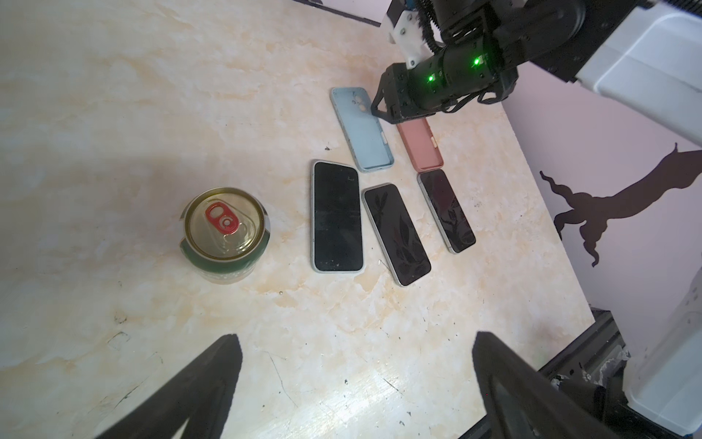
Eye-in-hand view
Question: Turn this photo upside down. Is the gripper then to the right or left of the outer phone at (448,210)?
(a) left
(b) right
Answer: b

Question: If a robot mixed up left and right and fetched what it thought was the right one of the cased phone at (336,217) and the outer phone at (448,210) in this image, which would it bring, the cased phone at (336,217) or the outer phone at (448,210)?
(a) the cased phone
(b) the outer phone
Answer: a

